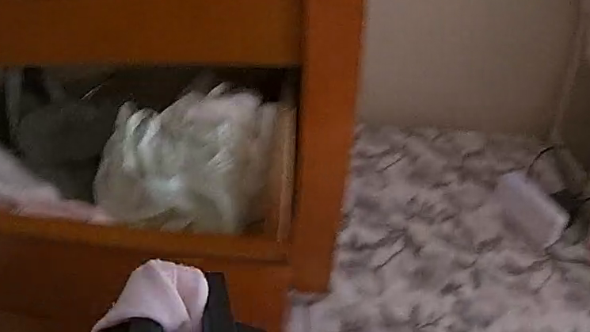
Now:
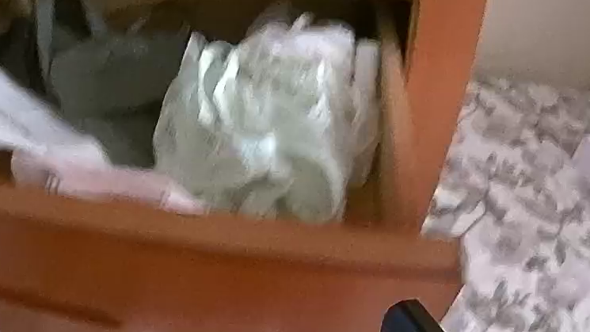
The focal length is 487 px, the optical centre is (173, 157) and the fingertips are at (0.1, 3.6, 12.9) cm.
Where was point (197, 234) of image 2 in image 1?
[101, 236]
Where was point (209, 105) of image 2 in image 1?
[133, 156]
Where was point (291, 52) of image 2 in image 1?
[202, 115]
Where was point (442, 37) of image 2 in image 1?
[325, 99]
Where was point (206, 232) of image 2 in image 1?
[108, 235]
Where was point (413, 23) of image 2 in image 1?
[302, 88]
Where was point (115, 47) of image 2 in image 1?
[70, 111]
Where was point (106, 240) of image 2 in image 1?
[42, 242]
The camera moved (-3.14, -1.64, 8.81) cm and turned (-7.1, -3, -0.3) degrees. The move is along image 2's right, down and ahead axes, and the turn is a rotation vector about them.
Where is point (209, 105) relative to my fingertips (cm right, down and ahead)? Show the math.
Match in image 1: (133, 156)
Lens distortion: small
Corrected for the turn = (133, 156) rotated by (7.1, 3, 0.3) degrees = (159, 95)
Disparity in x = 159 - 209 = -50 px
Pixels from centre = 159 - 173 = -14 px
Depth = (focal length * move right - pixels from centre * move ahead) / disparity = (487 * (-3.14) - (-14) * 8.81) / (-50) = (-1529.18 - (-123.34)) / (-50) = -1405.84 / (-50) = 28.1 cm
Right of the camera = (x - centre x) * depth / focal length = (209 - 173) * 28.1 / 487 = 2.1 cm
Down from the camera = (y - centre y) * depth / focal length = (105 - 157) * 28.1 / 487 = -3.0 cm
From the fingertips = (right, down, depth) - fingertips = (2.1, -3.0, 28.1) - (0.1, 3.6, 12.9) = (2.0, -6.6, 15.2) cm
Between the fingers? no
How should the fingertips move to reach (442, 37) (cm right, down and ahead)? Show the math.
Match in image 1: (325, 99)
Lens distortion: too large to triangulate
Estimated depth ~ 27.7 cm
Right of the camera ~ 17.6 cm
Down from the camera ~ -7.8 cm
From the fingertips = (right, down, depth) - fingertips = (17.6, -7.8, 27.7) - (0.1, 3.6, 12.9) = (17.5, -11.4, 14.8) cm
Between the fingers? no
